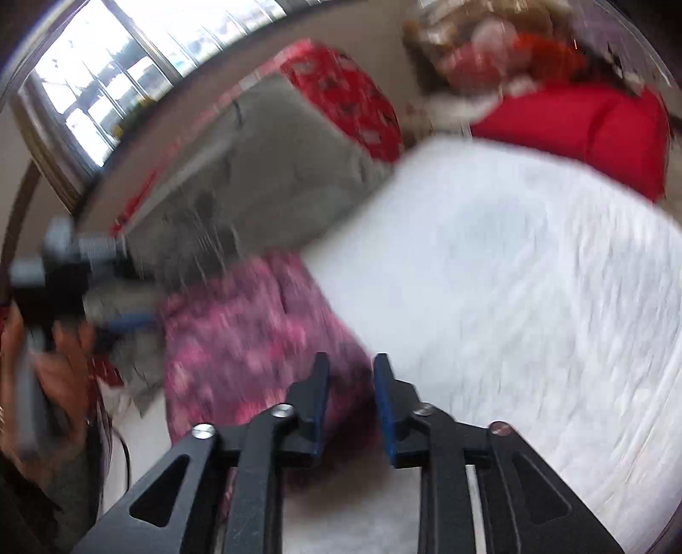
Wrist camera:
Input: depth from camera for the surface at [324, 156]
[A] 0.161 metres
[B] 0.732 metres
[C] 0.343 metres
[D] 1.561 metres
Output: C
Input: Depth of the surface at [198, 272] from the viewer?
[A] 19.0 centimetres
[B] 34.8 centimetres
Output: B
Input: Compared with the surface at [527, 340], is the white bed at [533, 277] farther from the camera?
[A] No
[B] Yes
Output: B
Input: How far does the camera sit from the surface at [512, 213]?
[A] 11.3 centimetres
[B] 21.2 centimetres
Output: B
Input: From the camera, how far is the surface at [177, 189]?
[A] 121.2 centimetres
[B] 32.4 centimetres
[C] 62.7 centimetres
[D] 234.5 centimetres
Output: B
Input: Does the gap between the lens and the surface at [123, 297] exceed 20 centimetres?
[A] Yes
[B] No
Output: A
